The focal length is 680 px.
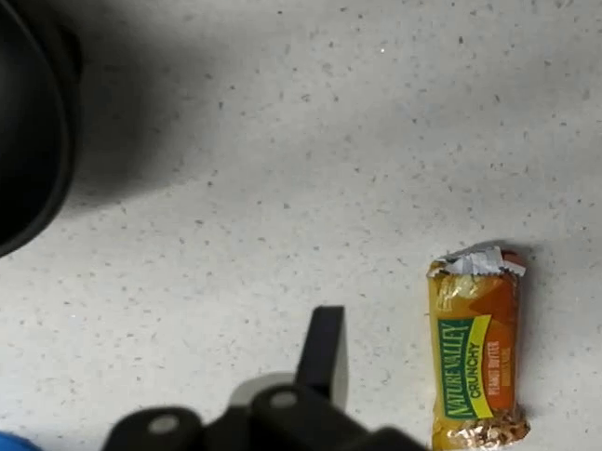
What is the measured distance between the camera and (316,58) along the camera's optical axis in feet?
0.881

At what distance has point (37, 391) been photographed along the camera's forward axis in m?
0.371

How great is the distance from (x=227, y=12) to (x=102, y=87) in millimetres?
59

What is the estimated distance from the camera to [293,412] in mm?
108

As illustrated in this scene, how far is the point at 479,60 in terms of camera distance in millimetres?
264

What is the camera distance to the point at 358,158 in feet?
0.952

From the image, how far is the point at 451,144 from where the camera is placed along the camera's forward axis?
28.4 centimetres

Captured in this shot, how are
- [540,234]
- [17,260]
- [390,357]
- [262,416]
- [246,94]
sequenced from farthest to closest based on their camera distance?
[390,357] > [17,260] > [540,234] > [246,94] > [262,416]

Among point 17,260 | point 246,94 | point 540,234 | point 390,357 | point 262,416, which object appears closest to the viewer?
point 262,416

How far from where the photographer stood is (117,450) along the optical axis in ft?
0.340

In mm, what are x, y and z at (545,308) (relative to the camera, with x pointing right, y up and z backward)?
(123, -42, -329)

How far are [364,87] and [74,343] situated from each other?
0.193 meters

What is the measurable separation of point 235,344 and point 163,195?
0.089m

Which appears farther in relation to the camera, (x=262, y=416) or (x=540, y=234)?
(x=540, y=234)

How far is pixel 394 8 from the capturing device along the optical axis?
25.6cm

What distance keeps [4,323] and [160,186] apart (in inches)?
4.40

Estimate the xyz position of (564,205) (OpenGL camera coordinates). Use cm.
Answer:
(12.0, 1.0, -29.7)

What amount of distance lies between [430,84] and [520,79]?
1.45 inches

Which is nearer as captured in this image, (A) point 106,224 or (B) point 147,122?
(B) point 147,122

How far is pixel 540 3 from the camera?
25.1 cm

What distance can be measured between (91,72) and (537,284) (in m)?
0.218

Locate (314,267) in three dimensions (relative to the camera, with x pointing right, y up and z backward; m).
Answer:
(0.007, -0.020, -0.321)

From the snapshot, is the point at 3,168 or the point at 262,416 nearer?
the point at 262,416
